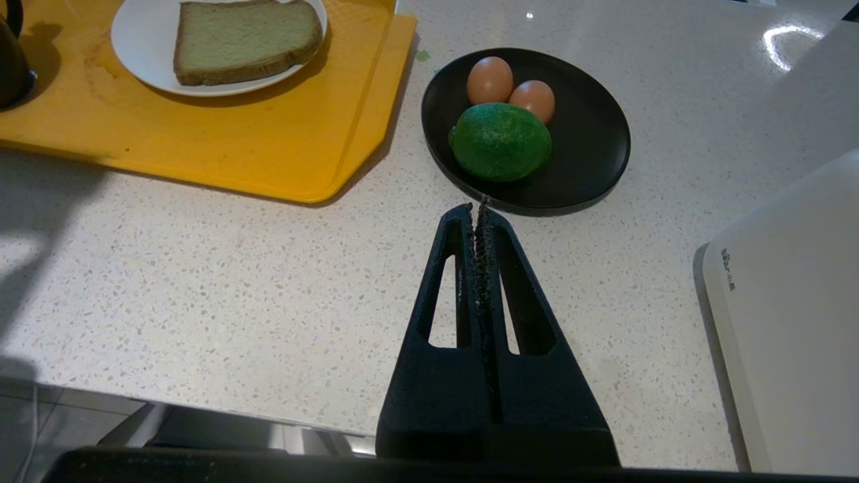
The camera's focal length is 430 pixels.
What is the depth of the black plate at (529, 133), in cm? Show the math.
Real span ≈ 20.0 cm
Opposite edges: (426, 89), (622, 173)
Span in pixels = √((622 - 426)² + (173 - 89)²) = 213 px
Depth = focal length × real span / span in pixels = 430 × 20.0 / 213 = 40.4 cm
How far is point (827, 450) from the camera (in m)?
0.238
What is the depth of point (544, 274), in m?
0.358
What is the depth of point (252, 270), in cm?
33.5
